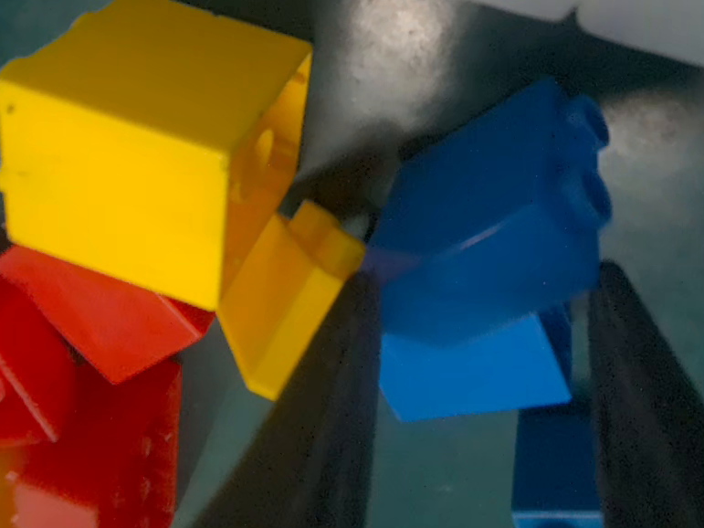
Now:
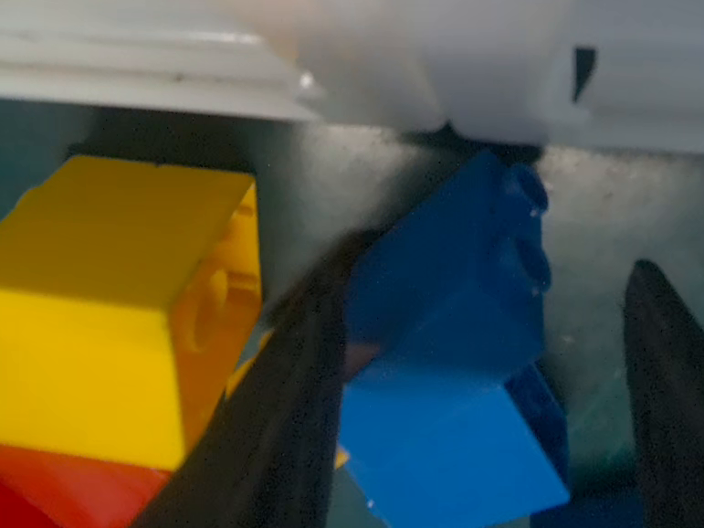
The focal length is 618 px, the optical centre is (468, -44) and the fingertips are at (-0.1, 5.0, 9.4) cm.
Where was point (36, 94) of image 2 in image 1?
out of view
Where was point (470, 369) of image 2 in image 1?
[510, 294]
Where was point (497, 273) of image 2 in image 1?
[558, 200]
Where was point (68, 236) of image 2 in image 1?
[133, 63]
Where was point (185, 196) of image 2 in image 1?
[246, 51]
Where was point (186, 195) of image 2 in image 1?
[247, 50]
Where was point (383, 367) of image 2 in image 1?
[423, 280]
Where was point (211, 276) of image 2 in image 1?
[261, 134]
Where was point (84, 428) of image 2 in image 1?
[119, 251]
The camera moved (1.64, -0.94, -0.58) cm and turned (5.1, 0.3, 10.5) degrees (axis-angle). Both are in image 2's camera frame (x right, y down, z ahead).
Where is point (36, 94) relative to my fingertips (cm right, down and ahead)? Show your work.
In image 1: out of view, so can't triangulate
Depth: about 8.2 cm
Right of the camera = (x - centre x) * depth / focal length = (36 - 468) * 8.2 / 618 = -5.7 cm
Down from the camera = (y - centre y) * depth / focal length = (94 - (-44)) * 8.2 / 618 = 1.8 cm
Offset = (right, down, depth) - fingertips = (-5.7, 1.8, 8.2) - (-0.1, 5.0, 9.4) = (-5.6, -3.2, -1.2) cm
If I closed now, would that point be between the fingertips? no
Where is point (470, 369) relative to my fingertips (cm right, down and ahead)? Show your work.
In image 1: (510, 294)
Lens distortion: small
Corrected for the turn = (510, 294) rotated by (-5.1, -0.3, -10.5) degrees = (578, 355)
Parallax in x = 578 - 470 = 108 px
Pixels from centre = 578 - 468 = 110 px
Depth = (focal length * move right - pixels from centre * move ahead) / parallax = (618 * 1.64 - 110 * (-0.58)) / 108 = (1013.52 - (-63.8)) / 108 = 1077.32 / 108 = 10.0 cm
Right of the camera: about 0.0 cm
Down from the camera: about 6.3 cm
Offset = (right, down, depth) - fingertips = (0.0, 6.3, 10.0) - (-0.1, 5.0, 9.4) = (0.1, 1.3, 0.6) cm
If I closed now, would that point be between the fingertips? maybe
